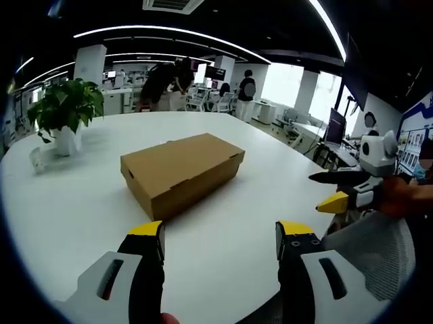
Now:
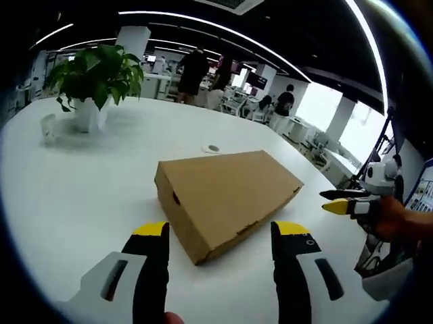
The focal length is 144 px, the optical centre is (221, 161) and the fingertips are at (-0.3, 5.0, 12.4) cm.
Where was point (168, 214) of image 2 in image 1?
[136, 197]
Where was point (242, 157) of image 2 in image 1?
[189, 140]
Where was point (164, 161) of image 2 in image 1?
[124, 155]
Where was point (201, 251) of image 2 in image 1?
[160, 212]
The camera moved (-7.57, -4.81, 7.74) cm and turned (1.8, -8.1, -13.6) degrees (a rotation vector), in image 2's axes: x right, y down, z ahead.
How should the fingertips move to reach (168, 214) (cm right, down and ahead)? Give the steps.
In image 1: (136, 197)
Lens distortion: too large to triangulate
Estimated depth ≈ 21.4 cm
Right of the camera ≈ -8.9 cm
Down from the camera ≈ 8.8 cm
Offset = (right, down, depth) - fingertips = (-8.9, 8.8, 21.4) - (-0.3, 5.0, 12.4) = (-8.6, 3.8, 9.0) cm
Between the fingers? no
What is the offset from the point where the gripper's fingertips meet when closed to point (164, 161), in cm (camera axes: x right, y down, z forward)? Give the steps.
In image 1: (124, 155)
Lens distortion: too large to triangulate
Estimated depth ≈ 21.9 cm
Right of the camera ≈ -9.2 cm
Down from the camera ≈ 0.1 cm
Offset = (right, down, depth) - fingertips = (-9.2, 0.1, 21.9) - (-0.3, 5.0, 12.4) = (-8.9, -4.9, 9.5) cm
Between the fingers? no
